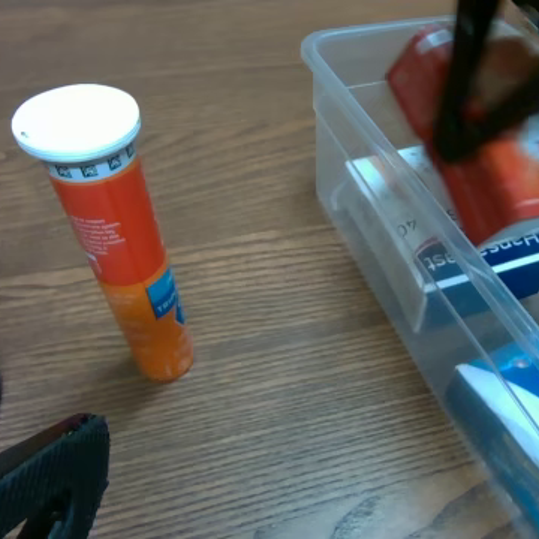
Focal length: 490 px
Query: Are the gripper fingertips closer than 6 inches to the container located at [75, 125]?
Result: yes
